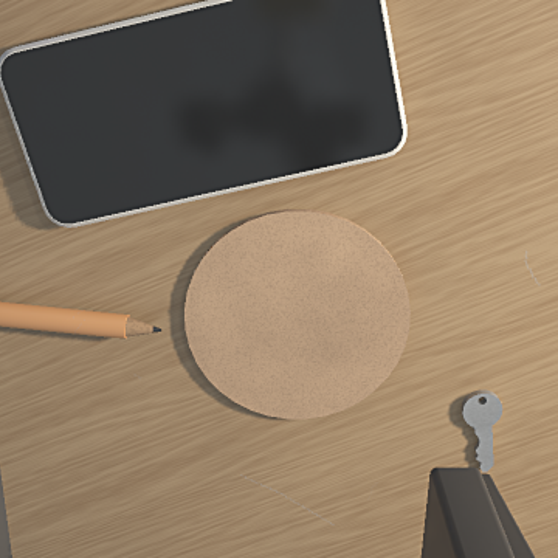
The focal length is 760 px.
If you compare the key and the coaster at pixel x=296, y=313, the one nearest the gripper jaws is the coaster.
Right now, the phone is 20.1 cm from the gripper tips.
Along the tool axis, point x=537, y=549 sits beyond the tool tip by 20.0 cm.
Point x=537, y=549 is positioned to the gripper's right.
Point x=87, y=129 sits 29.7 cm from the camera.
Lining my fingers up with point x=87, y=129 takes a sideways move of 6.7 cm left.
